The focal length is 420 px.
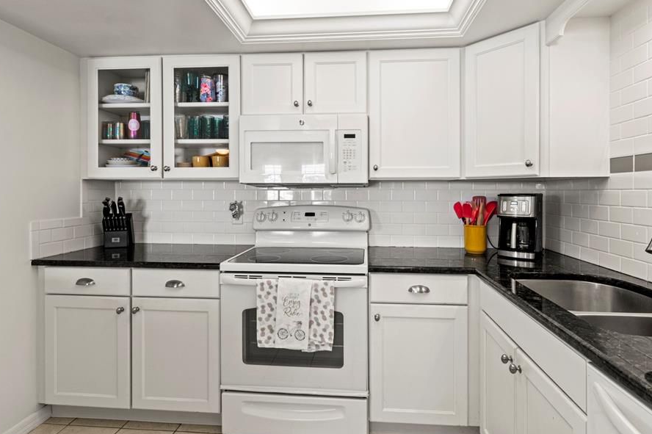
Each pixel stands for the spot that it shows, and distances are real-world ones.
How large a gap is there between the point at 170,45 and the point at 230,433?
2.16m

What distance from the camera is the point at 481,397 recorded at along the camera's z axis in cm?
199

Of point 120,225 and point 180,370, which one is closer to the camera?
point 180,370

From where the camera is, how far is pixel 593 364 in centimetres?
100

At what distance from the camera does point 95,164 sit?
2.64m

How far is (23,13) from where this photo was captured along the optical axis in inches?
79.2

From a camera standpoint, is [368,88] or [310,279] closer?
[310,279]

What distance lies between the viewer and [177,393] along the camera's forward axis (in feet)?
7.26

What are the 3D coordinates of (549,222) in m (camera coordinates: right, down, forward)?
(1.39, 0.04, 2.58)

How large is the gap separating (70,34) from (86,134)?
61cm

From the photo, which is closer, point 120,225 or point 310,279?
point 310,279

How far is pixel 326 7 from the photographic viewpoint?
2297 mm

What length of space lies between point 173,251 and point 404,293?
1.42 m

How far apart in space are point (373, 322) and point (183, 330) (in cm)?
100

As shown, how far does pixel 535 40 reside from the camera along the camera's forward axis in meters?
2.05

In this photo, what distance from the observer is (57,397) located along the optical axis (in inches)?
90.1

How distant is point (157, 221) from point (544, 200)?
258 cm

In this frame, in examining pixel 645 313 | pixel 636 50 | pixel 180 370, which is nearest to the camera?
pixel 645 313

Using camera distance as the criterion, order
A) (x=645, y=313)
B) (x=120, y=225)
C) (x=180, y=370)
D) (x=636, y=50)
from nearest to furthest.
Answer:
(x=645, y=313) → (x=636, y=50) → (x=180, y=370) → (x=120, y=225)

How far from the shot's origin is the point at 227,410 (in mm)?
2159

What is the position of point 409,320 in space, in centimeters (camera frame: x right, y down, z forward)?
(42, 52, 209)

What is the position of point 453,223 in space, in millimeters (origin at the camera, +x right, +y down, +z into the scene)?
(831, 44, 2711)

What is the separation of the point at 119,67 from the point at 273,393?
2150mm
